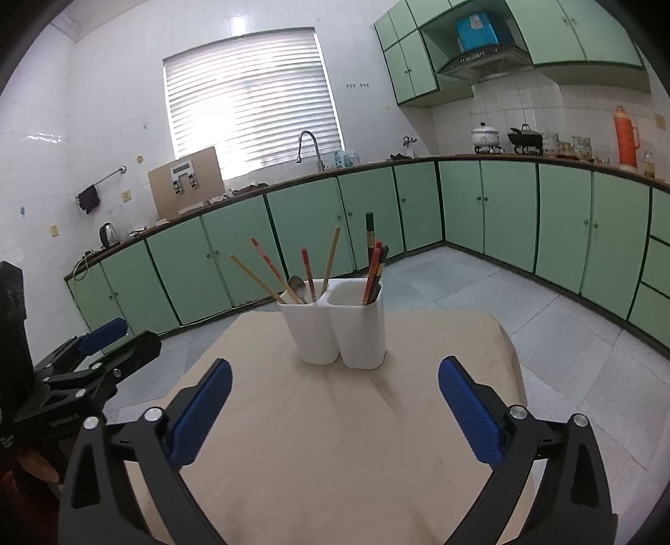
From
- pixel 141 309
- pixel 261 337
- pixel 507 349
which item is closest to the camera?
pixel 507 349

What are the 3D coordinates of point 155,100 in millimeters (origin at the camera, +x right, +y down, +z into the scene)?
(-1540, -1584, 1351)

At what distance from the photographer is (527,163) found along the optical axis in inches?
41.20

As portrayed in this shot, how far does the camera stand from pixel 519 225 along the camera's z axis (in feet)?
4.225

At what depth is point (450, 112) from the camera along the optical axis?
1966mm

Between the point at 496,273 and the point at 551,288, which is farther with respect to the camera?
the point at 496,273

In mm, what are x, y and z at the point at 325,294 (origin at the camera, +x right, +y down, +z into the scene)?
(-13, 13, 365)

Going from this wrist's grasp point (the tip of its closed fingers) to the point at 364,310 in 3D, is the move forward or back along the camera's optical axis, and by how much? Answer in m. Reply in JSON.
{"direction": "forward", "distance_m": 0.195}

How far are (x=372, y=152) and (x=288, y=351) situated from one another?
2.243 m

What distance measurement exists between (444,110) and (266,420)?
289.2 centimetres

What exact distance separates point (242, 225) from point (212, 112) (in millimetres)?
1150

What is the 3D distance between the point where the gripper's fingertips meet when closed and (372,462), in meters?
0.202

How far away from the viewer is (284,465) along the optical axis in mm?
253

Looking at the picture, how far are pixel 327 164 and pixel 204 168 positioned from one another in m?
1.069

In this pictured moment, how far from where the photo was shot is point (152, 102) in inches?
53.20

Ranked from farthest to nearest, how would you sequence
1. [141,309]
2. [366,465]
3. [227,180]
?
[227,180] > [141,309] > [366,465]

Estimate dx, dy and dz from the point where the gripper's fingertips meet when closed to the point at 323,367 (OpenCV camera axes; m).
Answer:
(-0.021, 0.098, 0.279)

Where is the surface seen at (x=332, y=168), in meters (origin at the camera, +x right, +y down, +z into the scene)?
(-0.020, -1.032, 2.107)

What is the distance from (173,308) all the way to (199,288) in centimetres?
27.0

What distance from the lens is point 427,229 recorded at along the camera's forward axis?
2.033m

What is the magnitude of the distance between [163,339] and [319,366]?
177.7cm

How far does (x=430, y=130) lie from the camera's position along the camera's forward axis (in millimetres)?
2274

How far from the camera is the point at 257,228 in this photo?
1.589 metres

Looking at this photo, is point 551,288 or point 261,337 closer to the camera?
point 261,337

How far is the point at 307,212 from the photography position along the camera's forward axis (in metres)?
1.642

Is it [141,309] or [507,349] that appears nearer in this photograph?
[507,349]

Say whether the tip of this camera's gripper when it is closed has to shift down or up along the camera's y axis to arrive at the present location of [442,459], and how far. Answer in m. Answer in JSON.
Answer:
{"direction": "down", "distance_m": 0.156}
